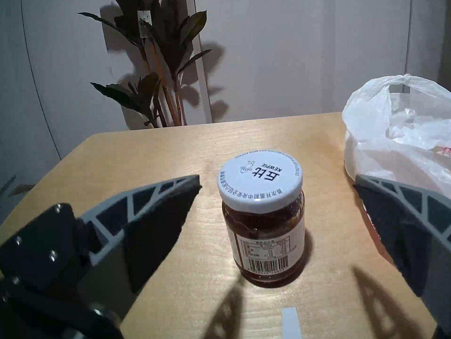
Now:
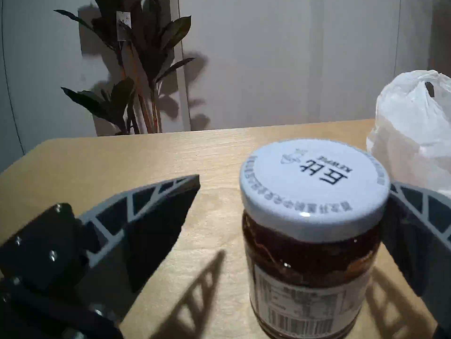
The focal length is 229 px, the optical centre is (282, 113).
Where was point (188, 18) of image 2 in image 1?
[204, 13]
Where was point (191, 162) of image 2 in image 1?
[209, 150]
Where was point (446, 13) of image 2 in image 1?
out of view
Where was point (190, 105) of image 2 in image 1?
[209, 93]
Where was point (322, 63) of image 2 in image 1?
[333, 50]
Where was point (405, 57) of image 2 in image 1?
[419, 41]
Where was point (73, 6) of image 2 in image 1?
[95, 7]
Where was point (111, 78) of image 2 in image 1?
[136, 71]
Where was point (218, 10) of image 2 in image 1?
[232, 2]
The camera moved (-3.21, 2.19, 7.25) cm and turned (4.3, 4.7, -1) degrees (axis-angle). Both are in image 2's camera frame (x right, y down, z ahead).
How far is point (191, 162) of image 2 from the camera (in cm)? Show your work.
In image 1: (209, 150)
Lens distortion: small
Without the rotation = (209, 150) rotated by (-4.3, -4.7, 1) degrees = (186, 168)
Parallax in y = 168 − 162 = 6 px, too small to triangulate
Estimated depth ≈ 26.2 cm
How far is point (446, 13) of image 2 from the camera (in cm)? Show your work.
In image 1: out of view, so can't triangulate
Estimated depth ≈ 159.5 cm
